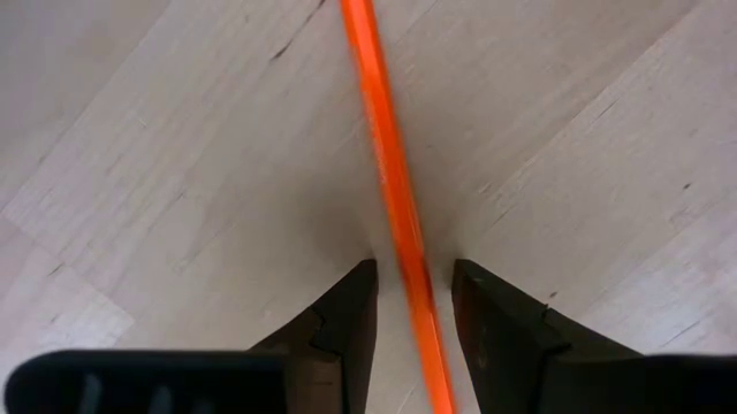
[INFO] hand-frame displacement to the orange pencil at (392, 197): Left 0.5 centimeters, then up 2.9 centimeters, then back 1.4 centimeters.
